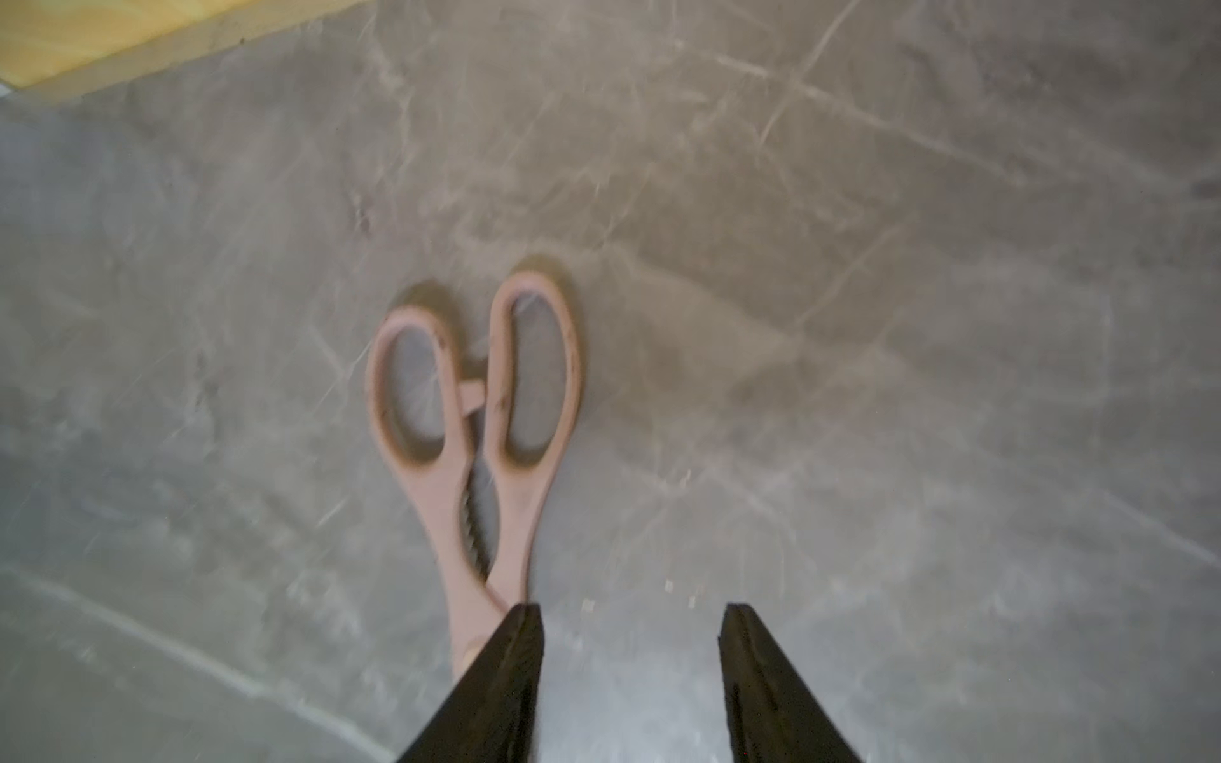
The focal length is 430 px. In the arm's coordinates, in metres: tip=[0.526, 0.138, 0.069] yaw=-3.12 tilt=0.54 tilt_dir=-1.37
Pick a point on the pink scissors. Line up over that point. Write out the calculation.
Pink scissors: at (434, 481)
Spot straight below the gripper: (644, 549)
Error right in the image ≈ -0.079 m
Error up in the image ≈ 0.021 m
Image right, in the arm's axes = (cos(yaw), sin(yaw)) = (cos(-3.12), sin(-3.12)) = (-1.000, -0.022)
Image up, in the arm's axes = (-sin(yaw), cos(yaw)) = (0.022, -1.000)
Move = error right · image right + error up · image up = -0.079 · (-1.000, -0.022) + 0.021 · (0.022, -1.000) = (0.079, -0.019) m
Goal = tip + move = (0.526, 0.138) + (0.079, -0.019) = (0.605, 0.119) m
Length of the move = √(0.079² + (-0.019)²) = 0.081 m
Already lined up (within 0.02 m)? 0.081 ≥ 0.02, so no
